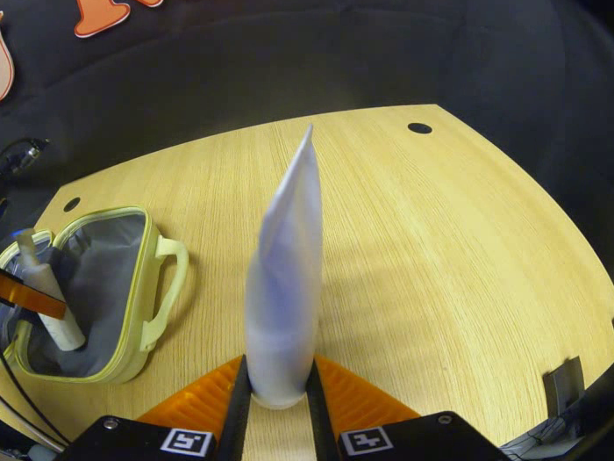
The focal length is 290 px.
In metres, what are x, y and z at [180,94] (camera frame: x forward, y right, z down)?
(0.489, -0.259, -0.333)

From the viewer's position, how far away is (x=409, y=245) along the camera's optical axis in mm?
368

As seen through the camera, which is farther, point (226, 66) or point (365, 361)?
point (226, 66)

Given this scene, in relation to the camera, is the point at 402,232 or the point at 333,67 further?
the point at 333,67

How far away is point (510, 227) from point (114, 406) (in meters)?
0.639

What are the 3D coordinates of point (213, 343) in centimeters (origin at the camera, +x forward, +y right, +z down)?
(29.3, -10.7, 15.2)

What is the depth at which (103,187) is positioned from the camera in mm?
548

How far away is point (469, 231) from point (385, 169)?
0.193 meters

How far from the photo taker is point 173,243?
333 millimetres

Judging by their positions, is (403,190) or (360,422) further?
(403,190)

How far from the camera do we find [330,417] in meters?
0.084

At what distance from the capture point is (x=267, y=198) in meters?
0.460

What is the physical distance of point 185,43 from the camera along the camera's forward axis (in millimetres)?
385

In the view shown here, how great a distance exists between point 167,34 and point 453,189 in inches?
23.96

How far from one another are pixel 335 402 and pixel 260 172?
47.0cm

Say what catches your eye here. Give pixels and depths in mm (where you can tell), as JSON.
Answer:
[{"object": "wooden table", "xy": [454, 247], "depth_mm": 356}, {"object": "white tube", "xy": [288, 264]}]

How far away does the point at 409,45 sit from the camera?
472mm

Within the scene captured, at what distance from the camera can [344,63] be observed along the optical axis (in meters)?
0.508
